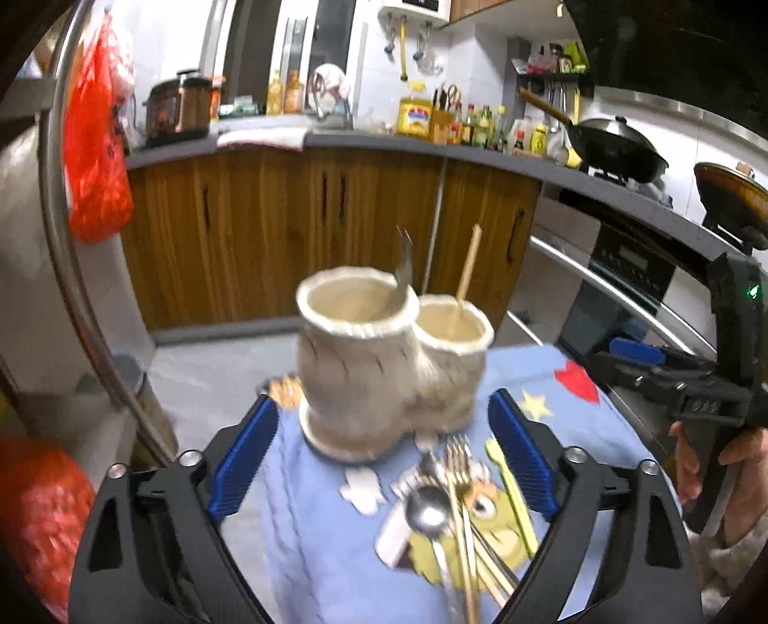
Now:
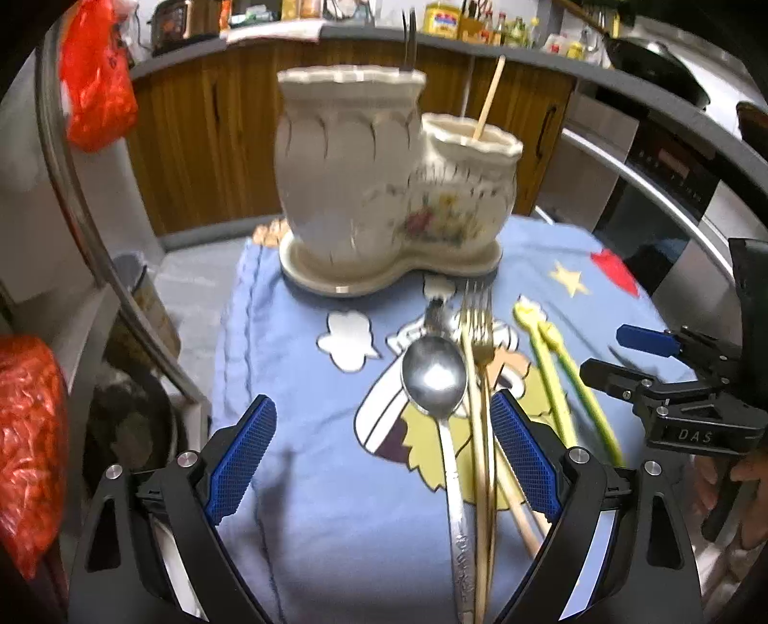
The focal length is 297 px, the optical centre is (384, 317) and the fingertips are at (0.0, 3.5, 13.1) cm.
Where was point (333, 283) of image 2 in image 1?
[347, 449]
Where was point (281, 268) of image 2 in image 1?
[303, 434]
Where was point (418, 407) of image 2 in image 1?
[418, 533]
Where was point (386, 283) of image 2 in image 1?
[386, 444]
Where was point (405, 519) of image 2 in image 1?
[416, 605]
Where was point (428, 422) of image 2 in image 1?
[426, 542]
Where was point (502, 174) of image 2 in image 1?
[473, 365]
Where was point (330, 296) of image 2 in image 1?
[345, 460]
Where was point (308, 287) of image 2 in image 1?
[329, 454]
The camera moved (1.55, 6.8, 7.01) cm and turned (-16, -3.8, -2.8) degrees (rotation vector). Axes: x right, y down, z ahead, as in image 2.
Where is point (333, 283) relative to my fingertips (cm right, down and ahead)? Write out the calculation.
Same point in image 1: (347, 449)
Lens distortion: too large to triangulate
Depth ~ 19.4 cm
Right of the camera = (x - centre x) * depth / focal length = (333 - 384) * 19.4 / 297 = -3.3 cm
Down from the camera = (y - centre y) * depth / focal length = (283 - 317) * 19.4 / 297 = -2.2 cm
Offset = (right, down, depth) - fingertips = (-3.3, -2.2, 19.4) - (0.0, 3.5, 13.1) = (-3.3, -5.7, 6.3) cm
If I closed now, would that point be between the fingertips? no
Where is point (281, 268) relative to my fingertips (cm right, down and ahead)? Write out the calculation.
Same point in image 1: (303, 434)
Lens distortion: too large to triangulate
Depth ~ 21.9 cm
Right of the camera ~ -8.1 cm
Down from the camera ~ -3.9 cm
Offset = (right, down, depth) - fingertips = (-8.1, -3.9, 21.9) - (0.0, 3.5, 13.1) = (-8.1, -7.4, 8.8) cm
If I closed now, would that point be between the fingertips? no
